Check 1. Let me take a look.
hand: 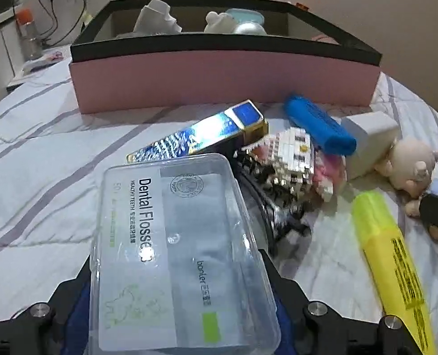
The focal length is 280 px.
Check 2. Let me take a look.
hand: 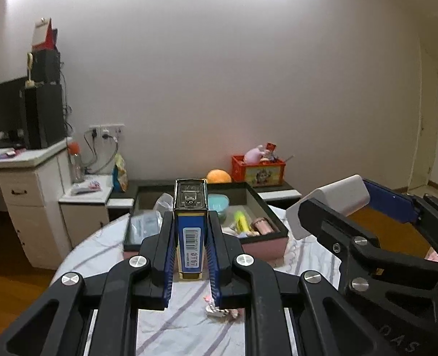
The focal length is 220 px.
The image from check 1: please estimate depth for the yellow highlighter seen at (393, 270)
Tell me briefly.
That's 4.3 inches.

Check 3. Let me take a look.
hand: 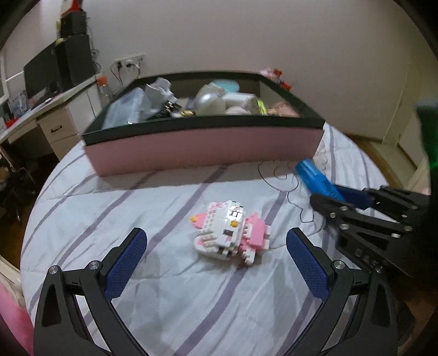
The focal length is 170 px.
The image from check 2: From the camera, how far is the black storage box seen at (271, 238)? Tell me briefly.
Maybe 14.1 inches.

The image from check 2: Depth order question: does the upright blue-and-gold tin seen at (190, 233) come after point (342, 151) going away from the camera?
Nope

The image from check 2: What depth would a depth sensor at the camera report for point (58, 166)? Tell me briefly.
Roughly 40.1 inches from the viewpoint.

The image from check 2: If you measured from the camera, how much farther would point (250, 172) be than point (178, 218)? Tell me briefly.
Point (250, 172) sits 50.9 inches further back.

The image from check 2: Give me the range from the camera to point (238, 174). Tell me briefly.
It's about 56.3 inches away.

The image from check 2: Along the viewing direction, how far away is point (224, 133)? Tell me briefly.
58.3 inches.

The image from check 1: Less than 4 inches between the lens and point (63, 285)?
Yep

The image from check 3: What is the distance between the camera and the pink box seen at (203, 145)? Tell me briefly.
That's 6.4 inches.

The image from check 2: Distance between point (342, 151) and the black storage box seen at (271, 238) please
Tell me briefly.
70.5 inches or so.

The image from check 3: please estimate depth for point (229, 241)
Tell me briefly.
Maybe 4.0 inches.

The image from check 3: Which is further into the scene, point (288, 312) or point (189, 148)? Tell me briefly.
Point (189, 148) is further away.

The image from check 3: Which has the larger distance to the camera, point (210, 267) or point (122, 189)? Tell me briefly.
My answer is point (122, 189).

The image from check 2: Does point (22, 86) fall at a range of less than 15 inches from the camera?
Nope

